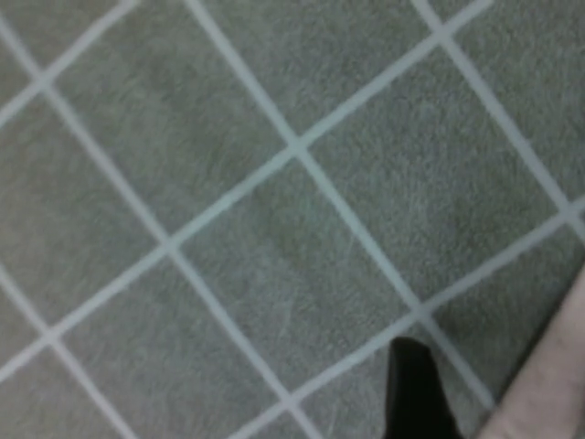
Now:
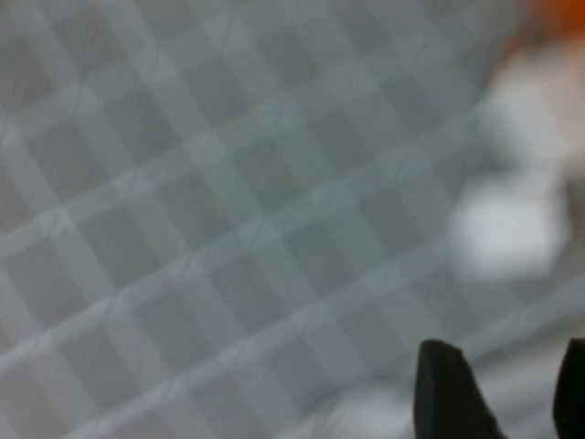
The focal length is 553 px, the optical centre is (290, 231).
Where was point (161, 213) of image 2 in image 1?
[223, 329]
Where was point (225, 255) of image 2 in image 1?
[345, 390]
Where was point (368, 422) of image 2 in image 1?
out of view
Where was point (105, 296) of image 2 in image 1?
out of view
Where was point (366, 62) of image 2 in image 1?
out of view
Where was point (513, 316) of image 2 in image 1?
out of view
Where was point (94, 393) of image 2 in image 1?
out of view
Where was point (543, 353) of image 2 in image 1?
out of view
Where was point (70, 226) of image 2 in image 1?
[77, 363]
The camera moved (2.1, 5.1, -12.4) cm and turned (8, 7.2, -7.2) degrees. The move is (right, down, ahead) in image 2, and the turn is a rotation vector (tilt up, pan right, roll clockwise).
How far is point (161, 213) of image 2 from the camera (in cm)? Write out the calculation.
In image 1: (223, 329)
Lens distortion: small
Without the rotation = (223, 329) rotated by (-8, -7.2, 7.2) degrees = (130, 400)
Parallax in y = 400 - 213 = 187 px
Pixels from centre = 400 - 231 = 169 px
Depth = (focal length × move down - pixels from centre × move ahead) / parallax = (553 × 5.1 - 169 × (-12.4)) / 187 = (2820.3 - (-2095.6)) / 187 = 4915.9 / 187 = 26.3 cm
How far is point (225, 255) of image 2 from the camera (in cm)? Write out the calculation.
In image 1: (345, 390)
Lens distortion: small
Without the rotation = (345, 390) rotated by (-8, -7.2, 7.2) degrees = (250, 479)
Parallax in y = 479 - 255 = 224 px
Pixels from centre = 479 - 231 = 248 px
Depth = (focal length × move down - pixels from centre × move ahead) / parallax = (553 × 5.1 - 248 × (-12.4)) / 224 = (2820.3 - (-3075.2)) / 224 = 5895.5 / 224 = 26.3 cm
